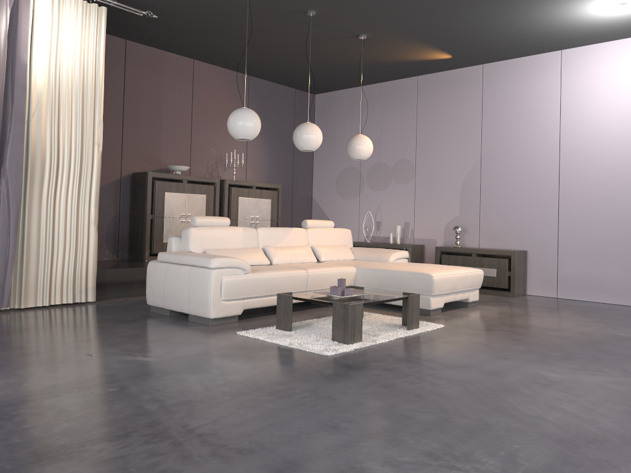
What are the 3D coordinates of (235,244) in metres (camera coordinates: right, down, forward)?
(-0.77, 0.34, 5.20)

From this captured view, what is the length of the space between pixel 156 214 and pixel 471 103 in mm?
4358

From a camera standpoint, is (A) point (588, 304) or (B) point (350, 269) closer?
(B) point (350, 269)

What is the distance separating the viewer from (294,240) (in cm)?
582

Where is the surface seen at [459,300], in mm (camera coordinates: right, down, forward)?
(1483, 942, 5627)

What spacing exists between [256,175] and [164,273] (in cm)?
383

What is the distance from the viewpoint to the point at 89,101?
5154 millimetres

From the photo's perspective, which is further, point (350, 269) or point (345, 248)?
point (345, 248)

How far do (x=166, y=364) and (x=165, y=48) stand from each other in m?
5.01

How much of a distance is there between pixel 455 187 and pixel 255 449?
19.8 ft

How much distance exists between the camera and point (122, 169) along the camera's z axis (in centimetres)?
666

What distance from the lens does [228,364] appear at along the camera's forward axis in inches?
123

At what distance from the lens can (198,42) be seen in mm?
6727

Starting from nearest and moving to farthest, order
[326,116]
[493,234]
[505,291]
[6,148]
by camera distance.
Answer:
[6,148], [505,291], [493,234], [326,116]

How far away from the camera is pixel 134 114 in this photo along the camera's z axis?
677 centimetres

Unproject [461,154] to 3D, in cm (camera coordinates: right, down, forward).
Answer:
(199, -74, 744)

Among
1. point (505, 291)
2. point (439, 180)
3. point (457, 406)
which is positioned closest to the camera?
point (457, 406)

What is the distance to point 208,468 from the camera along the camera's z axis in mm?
1814

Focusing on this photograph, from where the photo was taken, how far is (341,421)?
89.6 inches

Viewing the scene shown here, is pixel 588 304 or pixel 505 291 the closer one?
pixel 588 304

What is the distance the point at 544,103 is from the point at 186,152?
4.63m

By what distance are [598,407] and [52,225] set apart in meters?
4.43

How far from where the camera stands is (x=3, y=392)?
2.52 metres
